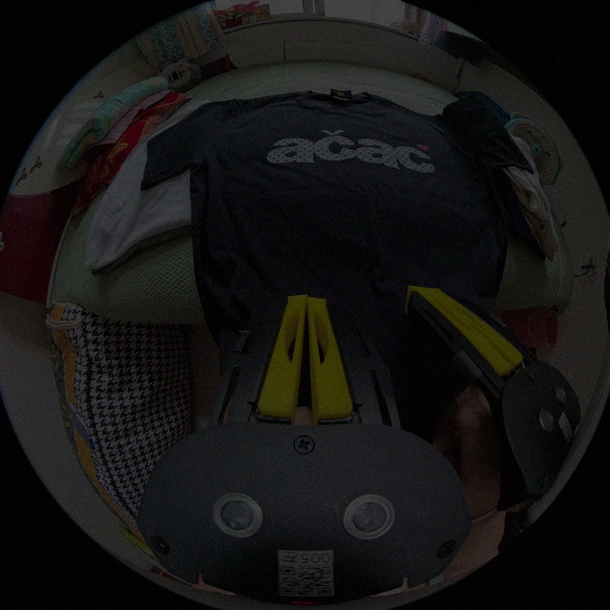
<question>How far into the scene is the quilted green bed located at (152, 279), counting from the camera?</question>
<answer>Approximately 0.222 m.</answer>
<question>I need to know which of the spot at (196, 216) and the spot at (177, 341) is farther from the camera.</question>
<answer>The spot at (177, 341).</answer>
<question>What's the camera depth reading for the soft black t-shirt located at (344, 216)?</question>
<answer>Approximately 0.212 m.</answer>
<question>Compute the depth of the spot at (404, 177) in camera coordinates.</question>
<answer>Approximately 0.216 m.</answer>
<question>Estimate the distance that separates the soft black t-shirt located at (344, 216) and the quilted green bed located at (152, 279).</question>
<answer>Approximately 0.307 m.</answer>
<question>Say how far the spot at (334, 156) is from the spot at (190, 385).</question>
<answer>Approximately 0.864 m.</answer>
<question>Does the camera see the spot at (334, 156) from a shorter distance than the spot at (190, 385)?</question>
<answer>Yes.</answer>
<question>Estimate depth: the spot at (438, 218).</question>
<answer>Approximately 0.208 m.</answer>
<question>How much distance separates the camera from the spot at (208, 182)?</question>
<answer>Approximately 0.214 m.</answer>
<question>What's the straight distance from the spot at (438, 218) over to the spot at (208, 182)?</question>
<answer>Approximately 0.363 m.</answer>
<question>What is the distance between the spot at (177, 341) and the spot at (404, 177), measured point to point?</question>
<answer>Approximately 0.795 m.</answer>
